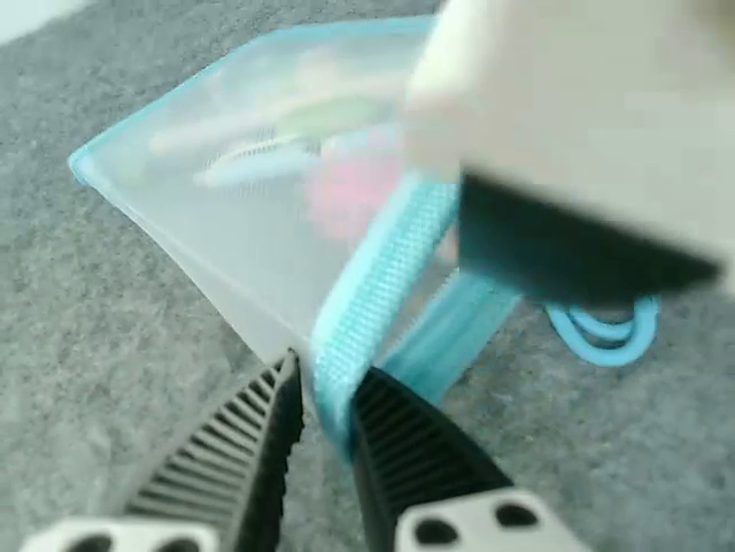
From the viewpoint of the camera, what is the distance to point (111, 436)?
191 millimetres

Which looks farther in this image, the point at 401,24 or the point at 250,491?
the point at 401,24

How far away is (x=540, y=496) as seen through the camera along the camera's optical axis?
159mm

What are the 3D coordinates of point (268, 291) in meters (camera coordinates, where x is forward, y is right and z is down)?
(0.197, -0.038, 0.006)

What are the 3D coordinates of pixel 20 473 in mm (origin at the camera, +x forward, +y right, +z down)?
(190, -127, 72)

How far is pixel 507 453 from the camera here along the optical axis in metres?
0.166

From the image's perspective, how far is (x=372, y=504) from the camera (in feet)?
0.284

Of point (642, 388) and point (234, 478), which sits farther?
point (642, 388)

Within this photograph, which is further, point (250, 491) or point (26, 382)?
point (26, 382)

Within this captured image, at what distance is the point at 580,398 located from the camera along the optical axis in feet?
0.559

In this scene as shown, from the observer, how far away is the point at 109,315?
8.49 inches

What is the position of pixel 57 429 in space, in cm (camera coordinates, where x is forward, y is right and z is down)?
(19.5, -11.6, 5.7)

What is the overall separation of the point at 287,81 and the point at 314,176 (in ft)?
0.222

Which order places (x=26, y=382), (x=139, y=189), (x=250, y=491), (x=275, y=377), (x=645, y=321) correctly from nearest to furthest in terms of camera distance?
(x=250, y=491) → (x=275, y=377) → (x=645, y=321) → (x=26, y=382) → (x=139, y=189)

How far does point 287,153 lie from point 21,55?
206 millimetres

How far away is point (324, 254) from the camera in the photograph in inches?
7.85

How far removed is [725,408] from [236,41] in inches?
10.93

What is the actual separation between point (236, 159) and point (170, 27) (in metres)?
0.124

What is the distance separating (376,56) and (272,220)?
0.337ft

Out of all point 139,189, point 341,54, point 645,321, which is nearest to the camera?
point 645,321

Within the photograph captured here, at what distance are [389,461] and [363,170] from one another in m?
0.146

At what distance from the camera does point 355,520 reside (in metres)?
0.165

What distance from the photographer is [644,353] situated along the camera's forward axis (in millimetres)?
173
